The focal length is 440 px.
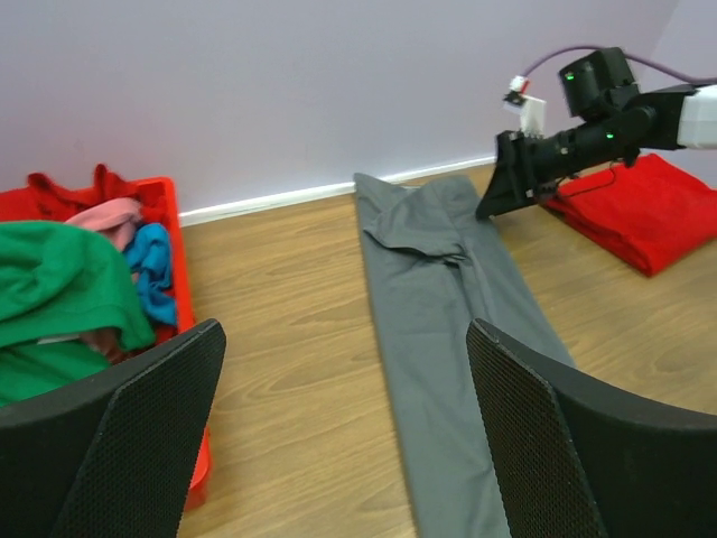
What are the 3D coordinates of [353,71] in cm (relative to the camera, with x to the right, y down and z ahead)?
(-1.1, -28.9, 62.2)

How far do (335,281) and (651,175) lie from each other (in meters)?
0.590

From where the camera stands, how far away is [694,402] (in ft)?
1.546

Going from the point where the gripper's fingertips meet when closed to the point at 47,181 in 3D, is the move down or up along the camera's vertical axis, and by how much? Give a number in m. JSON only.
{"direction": "up", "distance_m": 0.122}

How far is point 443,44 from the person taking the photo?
646 millimetres

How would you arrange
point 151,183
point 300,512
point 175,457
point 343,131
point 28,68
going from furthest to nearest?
point 343,131 → point 151,183 → point 28,68 → point 300,512 → point 175,457

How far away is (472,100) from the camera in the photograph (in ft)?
2.404

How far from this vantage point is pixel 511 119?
792 millimetres

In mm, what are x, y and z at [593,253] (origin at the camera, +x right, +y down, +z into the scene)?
(341, -30, 641)

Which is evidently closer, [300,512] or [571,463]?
[571,463]

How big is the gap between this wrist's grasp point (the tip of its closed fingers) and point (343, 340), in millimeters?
369

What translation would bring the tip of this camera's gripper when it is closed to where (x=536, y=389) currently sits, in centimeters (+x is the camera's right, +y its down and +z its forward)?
(4.3, 0.5, -5.7)

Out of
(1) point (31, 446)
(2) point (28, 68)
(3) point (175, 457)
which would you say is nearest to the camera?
(1) point (31, 446)

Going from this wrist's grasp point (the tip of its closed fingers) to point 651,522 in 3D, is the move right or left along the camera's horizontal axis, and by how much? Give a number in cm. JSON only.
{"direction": "right", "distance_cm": 4.6}

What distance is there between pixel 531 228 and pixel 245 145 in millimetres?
450

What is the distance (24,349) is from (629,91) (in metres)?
0.659

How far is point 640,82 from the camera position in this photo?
0.852m

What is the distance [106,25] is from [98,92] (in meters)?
0.078

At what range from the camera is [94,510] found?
0.079m

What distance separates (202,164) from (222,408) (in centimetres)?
36.1

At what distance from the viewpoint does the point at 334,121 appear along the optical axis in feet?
2.180

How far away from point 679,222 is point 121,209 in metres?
0.761

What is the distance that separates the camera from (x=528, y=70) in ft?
2.403

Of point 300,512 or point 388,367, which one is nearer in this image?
point 300,512

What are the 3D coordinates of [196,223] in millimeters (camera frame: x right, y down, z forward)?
(-248, -76, 657)

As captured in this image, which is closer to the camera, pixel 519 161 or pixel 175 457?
pixel 175 457

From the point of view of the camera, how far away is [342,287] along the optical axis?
57.4cm
